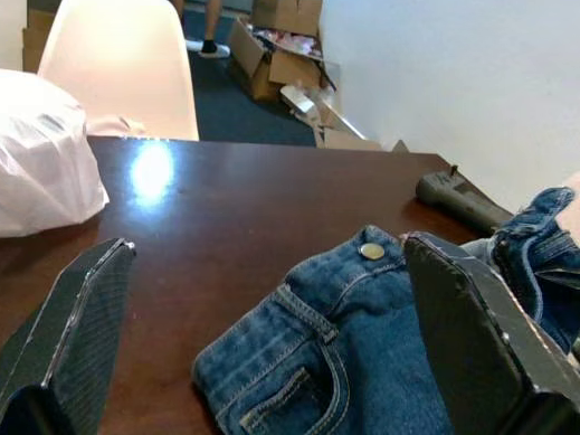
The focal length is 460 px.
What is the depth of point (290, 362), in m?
0.315
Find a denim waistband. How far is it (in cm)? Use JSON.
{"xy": [301, 311], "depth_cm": 33.3}
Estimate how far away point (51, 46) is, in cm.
101.8
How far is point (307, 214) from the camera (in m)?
0.572
